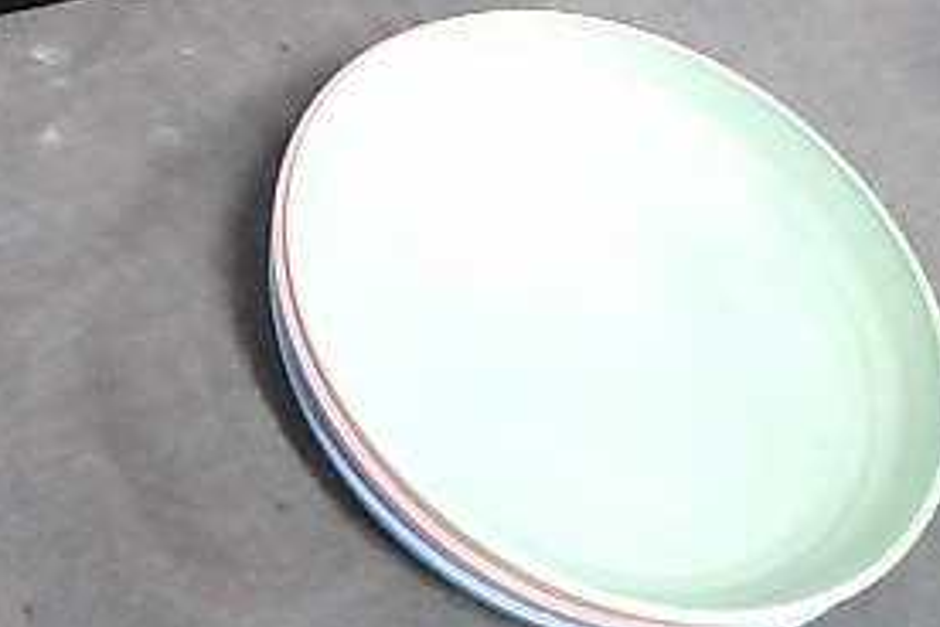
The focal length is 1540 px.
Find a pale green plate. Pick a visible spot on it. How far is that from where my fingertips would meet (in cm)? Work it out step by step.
Where the fingertips would meet: pixel (456, 523), depth ~ 12.3 cm
Pale green plate: pixel (628, 335), depth ~ 47.0 cm
Forward = object depth - fingertip depth = 47.0 - 12.3 = 34.7 cm
Right of the fingertips ~ 5.5 cm
Down from the fingertips ~ 2.6 cm
Total distance = sqrt(forward**2 + right**2 + down**2) = sqrt(34.7**2 + 5.5**2 + 2.6**2) = 35.2 cm
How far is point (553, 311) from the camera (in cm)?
46.6
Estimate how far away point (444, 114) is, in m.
0.483
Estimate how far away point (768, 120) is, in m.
0.512
